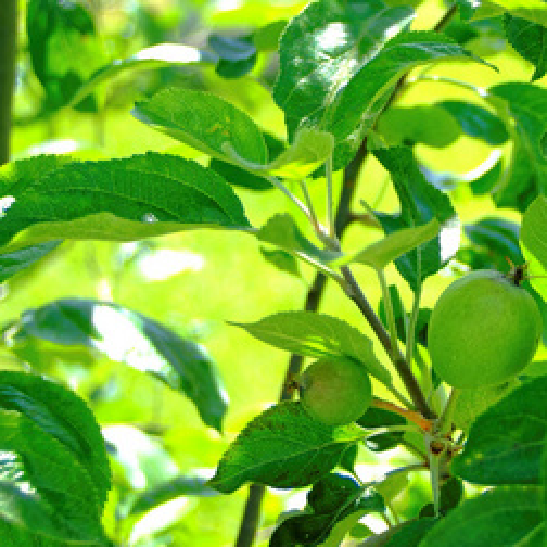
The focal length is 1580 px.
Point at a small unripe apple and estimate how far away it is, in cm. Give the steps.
Location: (482, 328)
Edges: (448, 383), (522, 272)
Size in pixels = sqrt((522 - 448)^2 + (383 - 272)^2) = 133 px
Physical size ≈ 3.9 cm
Depth = focal length * physical size / size in pixels = 1580 * 3.9 / 133 = 46.3 cm
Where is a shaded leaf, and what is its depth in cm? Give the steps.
Location: (133, 348)
Edges: (27, 311), (224, 389)
Size in pixels = sqrt((224 - 27)^2 + (389 - 311)^2) = 212 px
Physical size ≈ 8.7 cm
Depth = focal length * physical size / size in pixels = 1580 * 8.7 / 212 = 64.8 cm
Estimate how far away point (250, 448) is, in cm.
48.5
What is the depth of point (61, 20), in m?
0.72
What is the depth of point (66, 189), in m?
0.45
